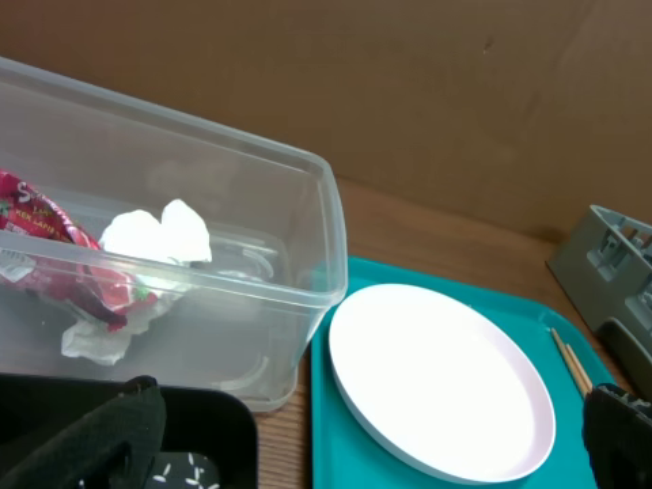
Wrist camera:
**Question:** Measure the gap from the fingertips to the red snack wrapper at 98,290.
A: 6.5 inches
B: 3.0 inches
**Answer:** A: 6.5 inches

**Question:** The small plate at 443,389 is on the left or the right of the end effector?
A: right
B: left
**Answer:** A: right

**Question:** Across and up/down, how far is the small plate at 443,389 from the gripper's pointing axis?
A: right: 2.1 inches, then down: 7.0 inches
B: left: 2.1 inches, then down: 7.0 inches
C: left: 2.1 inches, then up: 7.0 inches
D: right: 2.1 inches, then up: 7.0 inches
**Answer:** A: right: 2.1 inches, then down: 7.0 inches

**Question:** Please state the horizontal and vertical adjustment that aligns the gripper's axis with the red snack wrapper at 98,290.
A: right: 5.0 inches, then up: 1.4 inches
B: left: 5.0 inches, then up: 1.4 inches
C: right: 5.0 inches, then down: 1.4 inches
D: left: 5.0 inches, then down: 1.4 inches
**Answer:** D: left: 5.0 inches, then down: 1.4 inches

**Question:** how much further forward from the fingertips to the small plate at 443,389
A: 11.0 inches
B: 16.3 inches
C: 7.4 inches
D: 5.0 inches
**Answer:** C: 7.4 inches

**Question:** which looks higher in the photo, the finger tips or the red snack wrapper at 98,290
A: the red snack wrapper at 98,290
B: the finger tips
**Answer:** A: the red snack wrapper at 98,290

